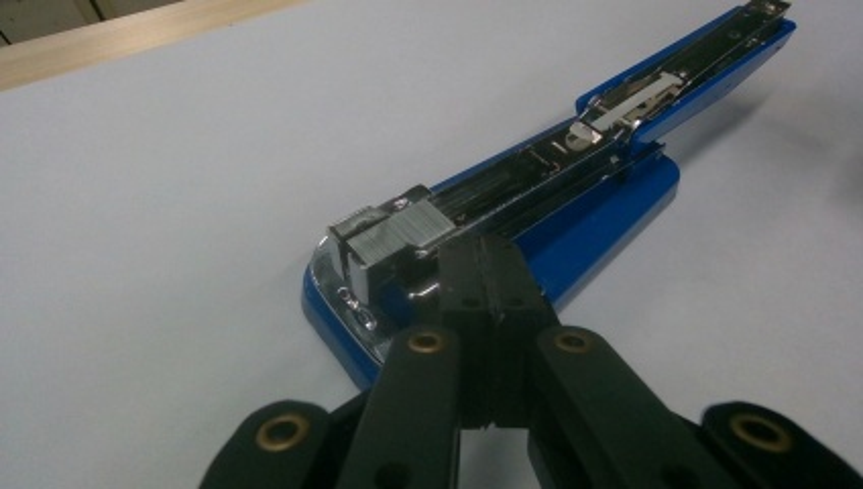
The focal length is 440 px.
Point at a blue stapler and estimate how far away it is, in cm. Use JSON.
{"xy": [570, 190], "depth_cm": 13.1}
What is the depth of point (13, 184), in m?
0.158
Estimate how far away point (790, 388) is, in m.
0.118
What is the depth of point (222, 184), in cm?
16.1
